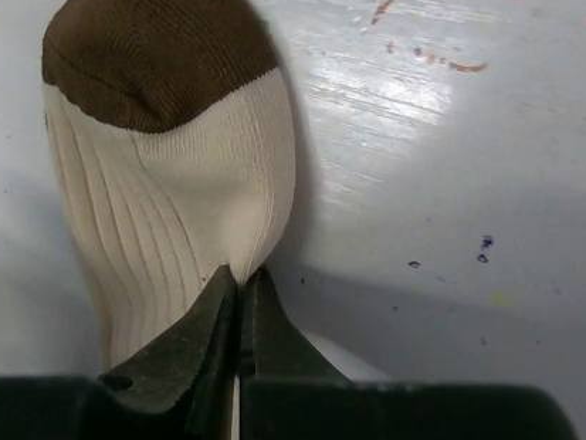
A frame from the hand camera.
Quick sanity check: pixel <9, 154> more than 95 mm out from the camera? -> Yes
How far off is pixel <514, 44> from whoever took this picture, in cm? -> 9.8 cm
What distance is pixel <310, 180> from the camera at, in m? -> 0.130 m
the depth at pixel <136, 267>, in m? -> 0.164 m
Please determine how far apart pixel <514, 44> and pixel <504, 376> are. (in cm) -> 7.0 cm
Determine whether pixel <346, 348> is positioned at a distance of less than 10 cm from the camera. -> No
